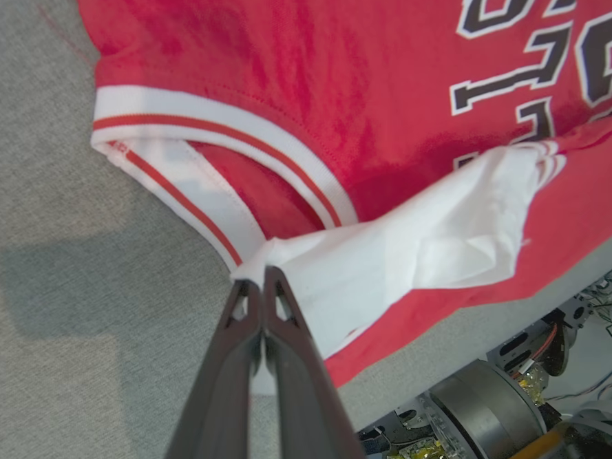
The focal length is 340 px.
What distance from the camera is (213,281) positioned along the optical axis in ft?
0.544

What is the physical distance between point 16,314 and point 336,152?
162 millimetres

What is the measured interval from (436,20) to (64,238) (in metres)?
0.190

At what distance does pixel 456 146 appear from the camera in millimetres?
182

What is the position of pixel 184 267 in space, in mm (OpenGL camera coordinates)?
(-59, -18, -158)

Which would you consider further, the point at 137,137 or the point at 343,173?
the point at 343,173

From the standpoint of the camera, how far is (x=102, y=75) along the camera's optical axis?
119 mm

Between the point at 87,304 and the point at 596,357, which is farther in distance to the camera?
the point at 596,357

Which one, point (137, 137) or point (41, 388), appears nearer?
point (137, 137)

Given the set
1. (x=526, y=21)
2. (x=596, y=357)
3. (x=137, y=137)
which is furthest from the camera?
(x=596, y=357)

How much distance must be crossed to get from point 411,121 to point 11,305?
0.663 feet

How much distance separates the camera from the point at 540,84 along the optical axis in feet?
0.629

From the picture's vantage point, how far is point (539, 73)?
18.9 centimetres

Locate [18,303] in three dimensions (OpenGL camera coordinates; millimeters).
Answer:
(-127, -32, -133)

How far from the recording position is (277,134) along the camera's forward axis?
0.144 m

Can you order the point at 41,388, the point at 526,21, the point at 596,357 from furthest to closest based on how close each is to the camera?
the point at 596,357, the point at 526,21, the point at 41,388

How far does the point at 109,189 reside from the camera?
0.447 ft

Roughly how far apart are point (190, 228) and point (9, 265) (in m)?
0.078

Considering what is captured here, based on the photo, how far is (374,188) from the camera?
171 mm

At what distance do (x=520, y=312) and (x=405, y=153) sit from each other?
0.614 feet

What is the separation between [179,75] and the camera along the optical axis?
0.418 ft

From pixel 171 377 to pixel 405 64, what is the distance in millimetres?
196

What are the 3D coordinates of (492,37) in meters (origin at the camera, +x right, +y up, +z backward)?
(0.089, 0.092, -0.173)
